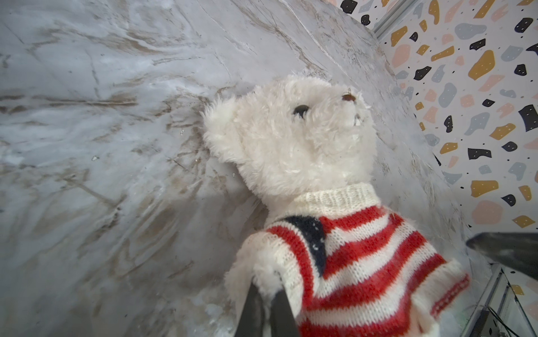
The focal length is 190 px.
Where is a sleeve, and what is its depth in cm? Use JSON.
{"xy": [281, 257], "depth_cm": 9.5}
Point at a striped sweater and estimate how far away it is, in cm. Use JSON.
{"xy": [368, 281], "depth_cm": 9.9}
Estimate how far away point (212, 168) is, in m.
0.175
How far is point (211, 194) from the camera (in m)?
0.167
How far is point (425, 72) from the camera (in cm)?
57.8
